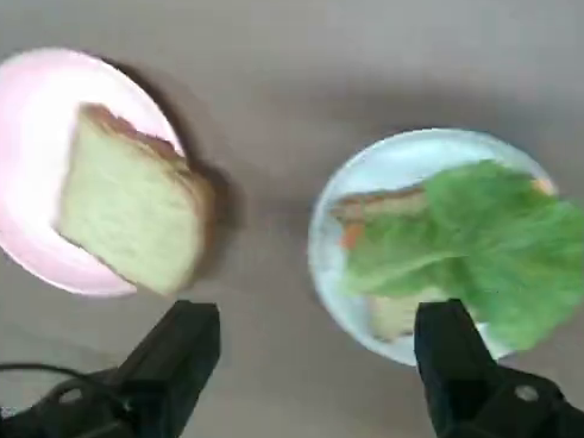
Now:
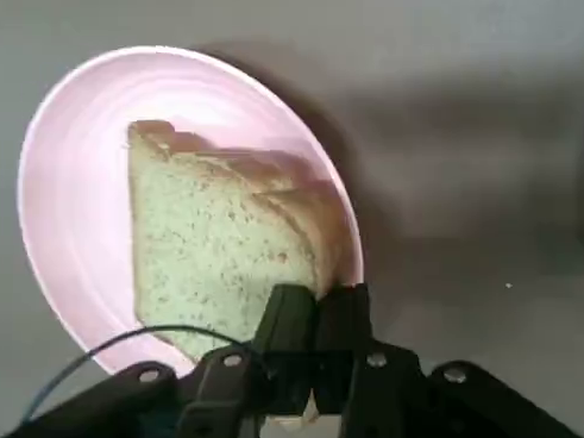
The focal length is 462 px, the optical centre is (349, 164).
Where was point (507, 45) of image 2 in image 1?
[300, 128]
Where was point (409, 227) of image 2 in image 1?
[225, 209]
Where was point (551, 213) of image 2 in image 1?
[301, 223]
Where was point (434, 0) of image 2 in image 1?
[270, 90]
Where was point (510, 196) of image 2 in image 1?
[282, 208]
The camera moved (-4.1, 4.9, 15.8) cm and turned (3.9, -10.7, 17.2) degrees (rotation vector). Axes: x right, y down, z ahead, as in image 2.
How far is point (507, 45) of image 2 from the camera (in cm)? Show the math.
Same point in image 1: (300, 128)
Lens distortion: small
Corrected for the turn = (300, 128) rotated by (-3.9, 10.7, -17.2) degrees = (382, 162)
Parallax in x = 382 - 507 = -125 px
Pixels from centre = 382 - 349 = 33 px
Depth = (focal length * move right - pixels from centre * move ahead) / parallax = (462 * (-4.1) - 33 * 15.8) / (-125) = (-1894.2 - 521.4) / (-125) = -2415.6 / (-125) = 19.3 cm
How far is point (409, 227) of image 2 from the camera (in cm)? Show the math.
Same point in image 1: (225, 209)
Lens distortion: small
Corrected for the turn = (225, 209) rotated by (-3.9, 10.7, -17.2) degrees = (335, 260)
Parallax in x = 335 - 409 = -74 px
Pixels from centre = 335 - 349 = -14 px
Depth = (focal length * move right - pixels from centre * move ahead) / parallax = (462 * (-4.1) - (-14) * 15.8) / (-74) = (-1894.2 - (-221.2)) / (-74) = -1673 / (-74) = 22.6 cm
